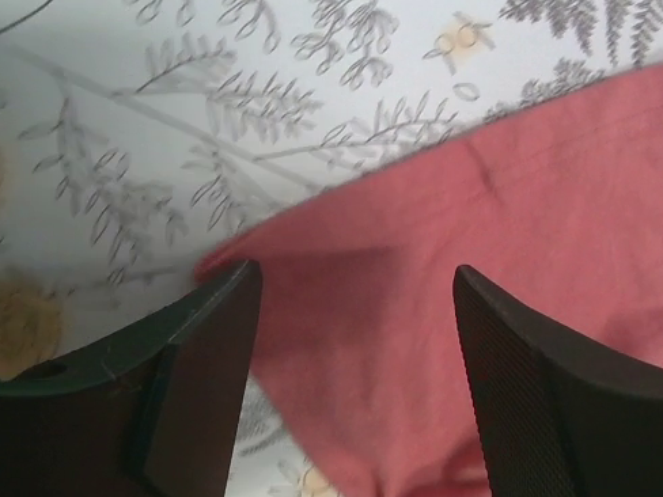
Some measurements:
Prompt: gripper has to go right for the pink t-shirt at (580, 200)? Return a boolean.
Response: True

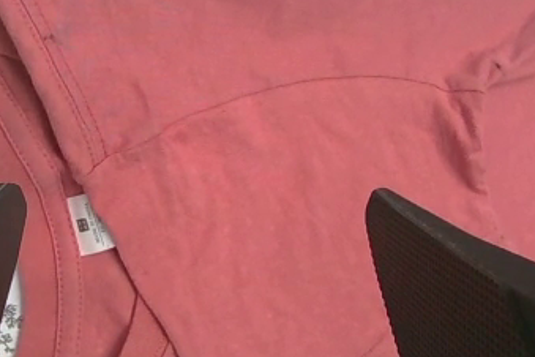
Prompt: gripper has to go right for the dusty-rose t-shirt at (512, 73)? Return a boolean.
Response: True

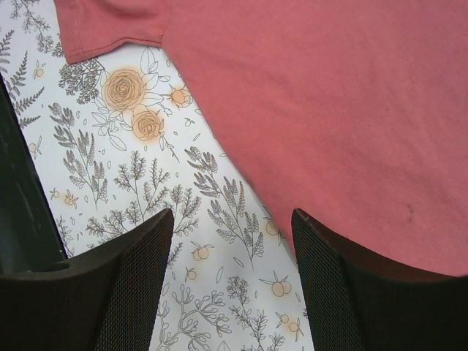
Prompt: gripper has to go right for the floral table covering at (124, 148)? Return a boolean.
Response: False

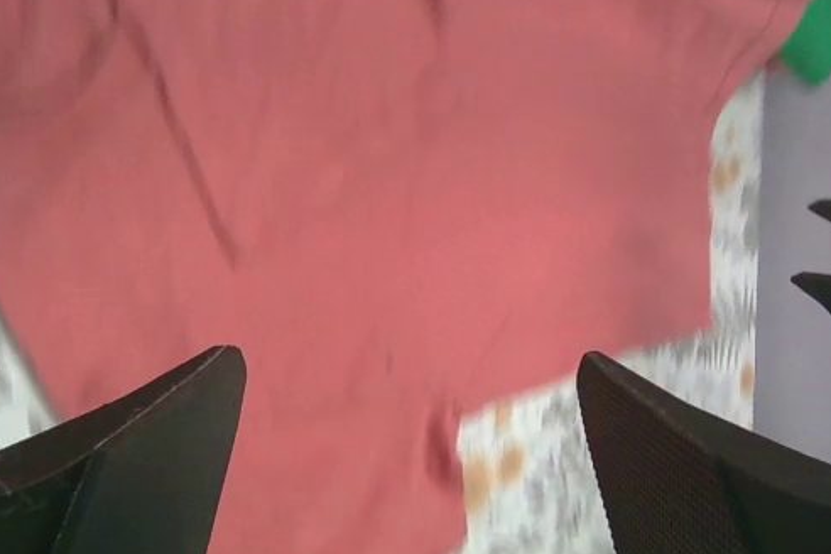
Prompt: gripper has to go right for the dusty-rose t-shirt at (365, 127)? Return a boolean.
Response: False

